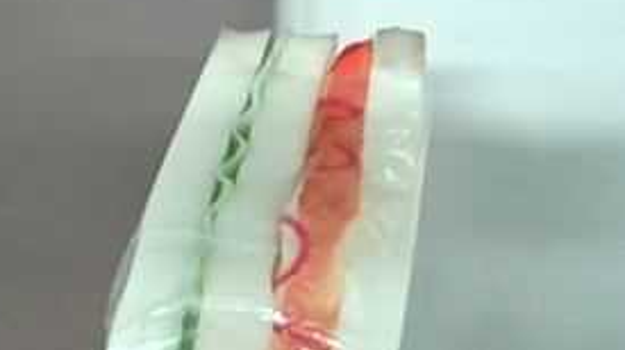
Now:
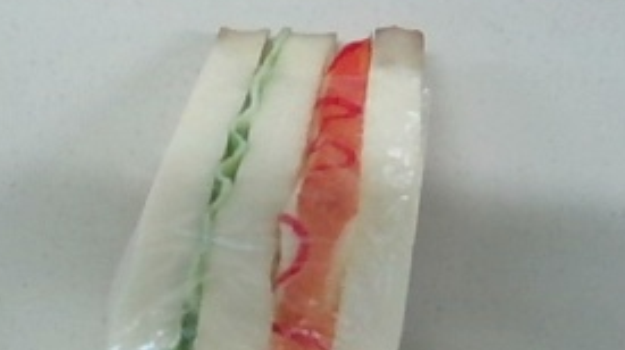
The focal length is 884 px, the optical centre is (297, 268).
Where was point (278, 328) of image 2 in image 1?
moved
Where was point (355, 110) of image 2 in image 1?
moved
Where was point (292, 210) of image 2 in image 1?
moved
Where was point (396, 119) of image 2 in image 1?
moved
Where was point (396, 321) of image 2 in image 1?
moved
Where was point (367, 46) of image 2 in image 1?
moved
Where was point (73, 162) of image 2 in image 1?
out of view
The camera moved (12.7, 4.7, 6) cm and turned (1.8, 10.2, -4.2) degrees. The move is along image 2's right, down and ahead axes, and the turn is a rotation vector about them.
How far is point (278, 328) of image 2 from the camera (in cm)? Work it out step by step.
Match in image 1: it moved, so can't triangulate
Depth ≈ 14.1 cm
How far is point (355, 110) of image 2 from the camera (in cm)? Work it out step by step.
Match in image 1: it moved, so can't triangulate
Depth ≈ 17.3 cm
